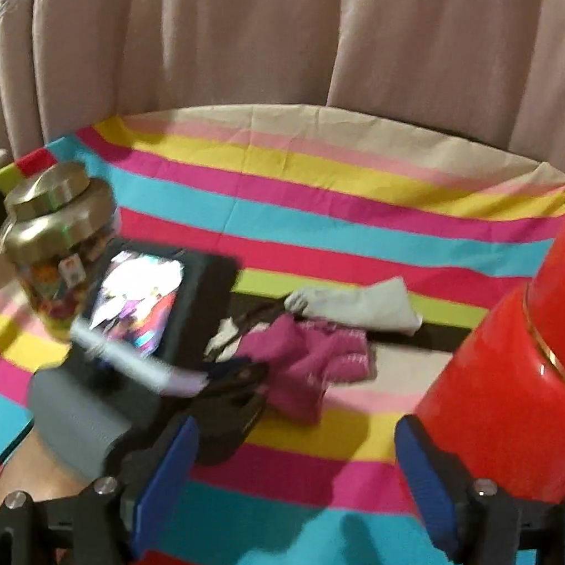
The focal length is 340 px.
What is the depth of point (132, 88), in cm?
41.6
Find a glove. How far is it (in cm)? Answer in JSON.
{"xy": [315, 363], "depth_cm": 29.6}
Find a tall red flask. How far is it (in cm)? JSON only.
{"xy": [548, 371], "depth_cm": 11.3}
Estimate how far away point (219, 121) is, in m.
0.450
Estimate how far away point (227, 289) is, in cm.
15.5
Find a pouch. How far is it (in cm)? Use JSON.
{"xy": [365, 304], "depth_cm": 31.5}
